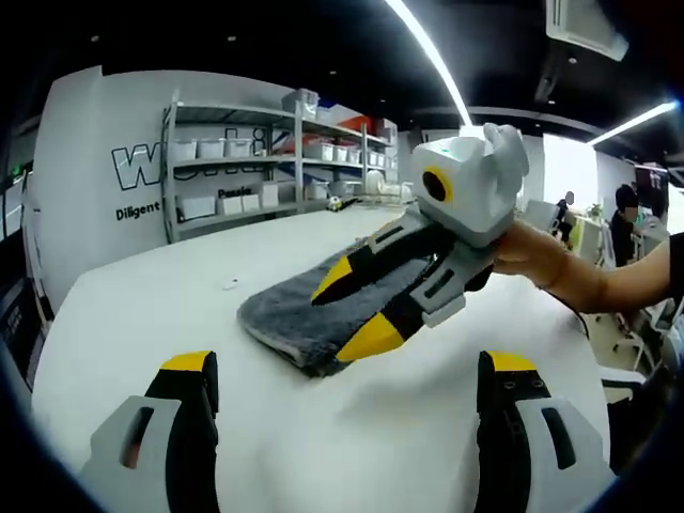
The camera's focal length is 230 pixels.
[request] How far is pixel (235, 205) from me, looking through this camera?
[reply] roughly 2.20 m
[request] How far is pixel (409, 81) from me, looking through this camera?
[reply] roughly 3.07 m
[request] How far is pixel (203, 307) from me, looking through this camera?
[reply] roughly 0.30 m
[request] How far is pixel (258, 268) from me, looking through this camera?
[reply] roughly 0.46 m
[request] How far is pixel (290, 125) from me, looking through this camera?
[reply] roughly 2.74 m
